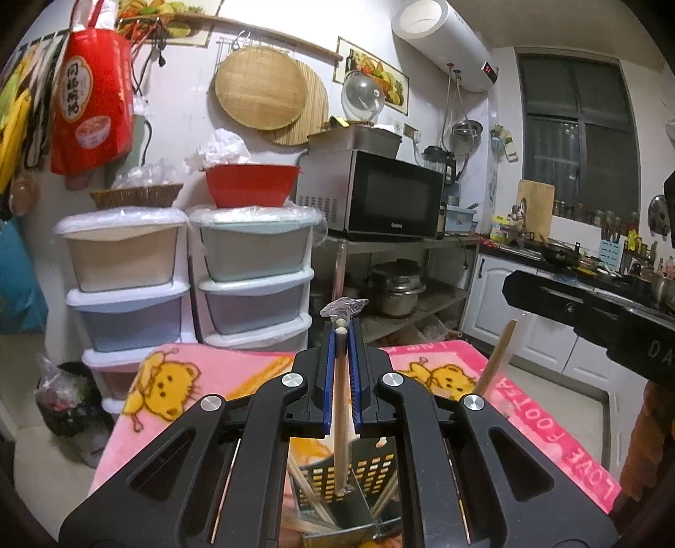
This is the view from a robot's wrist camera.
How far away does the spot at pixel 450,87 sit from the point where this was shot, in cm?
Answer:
Approximately 143.5 centimetres.
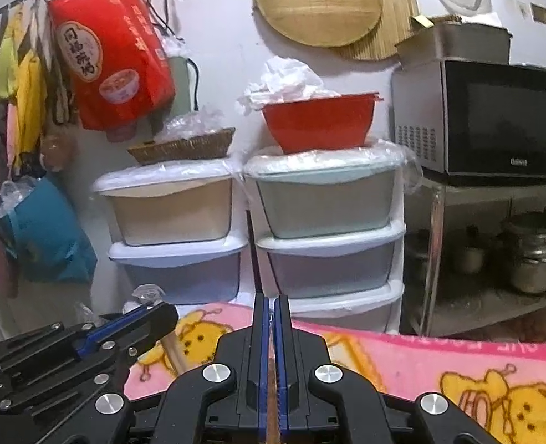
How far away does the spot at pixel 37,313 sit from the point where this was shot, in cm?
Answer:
Approximately 109.4 centimetres.
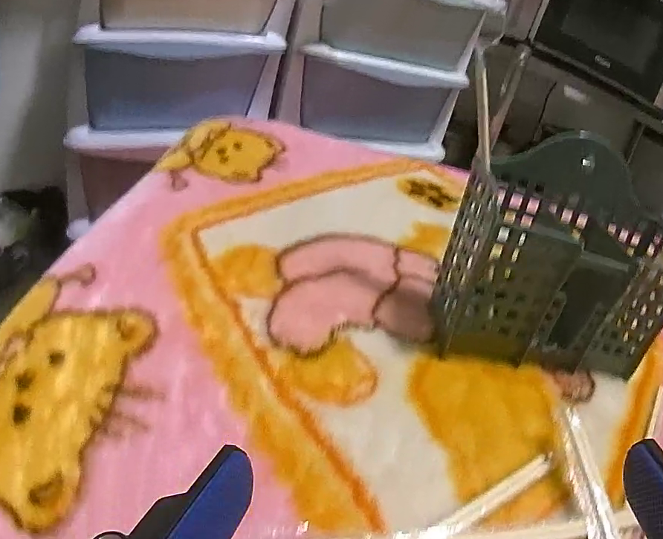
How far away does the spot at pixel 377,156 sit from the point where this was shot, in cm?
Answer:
Approximately 64.6 centimetres.
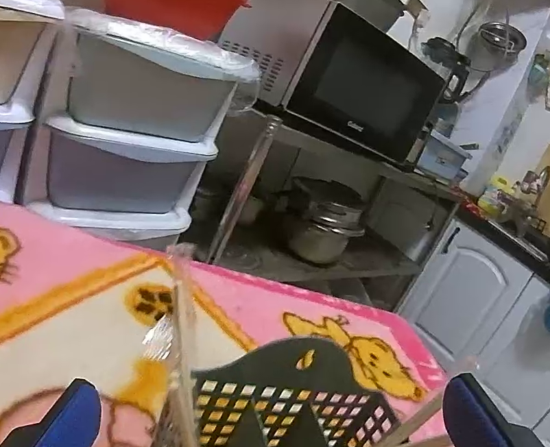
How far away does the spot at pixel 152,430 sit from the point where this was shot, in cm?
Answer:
Approximately 32.5 centimetres.
